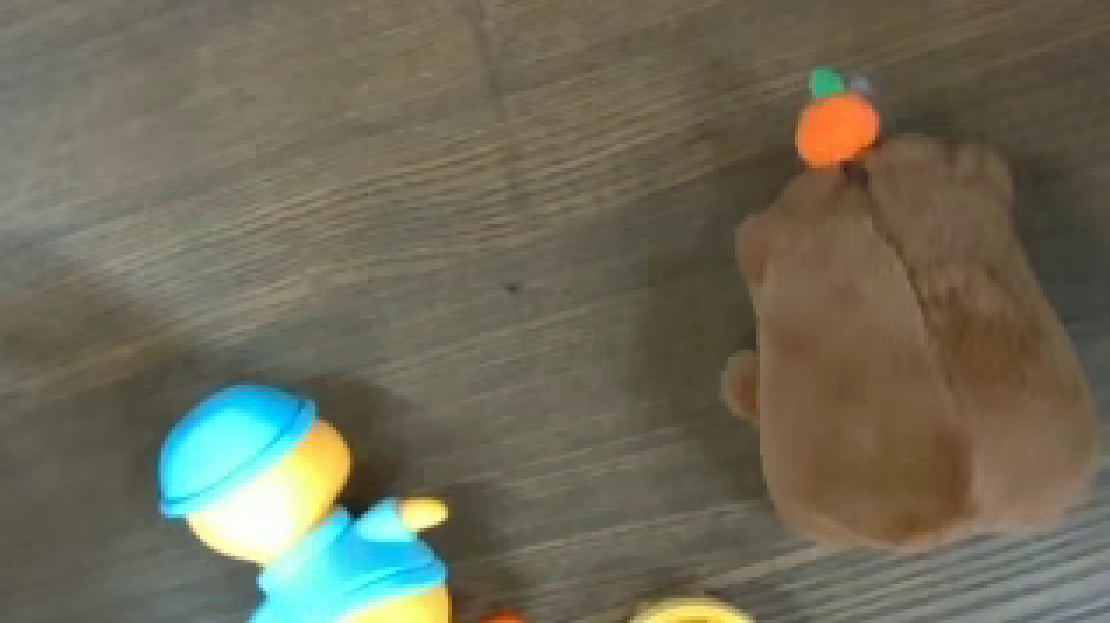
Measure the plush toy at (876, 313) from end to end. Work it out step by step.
Actual span ≈ 12.1 cm
Edges: (803, 119), (960, 535)
Span in the image = √((960 − 803)² + (535 − 119)²) = 445 px
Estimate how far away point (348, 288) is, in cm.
36.9
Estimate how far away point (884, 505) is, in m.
0.283
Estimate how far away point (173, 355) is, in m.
0.373
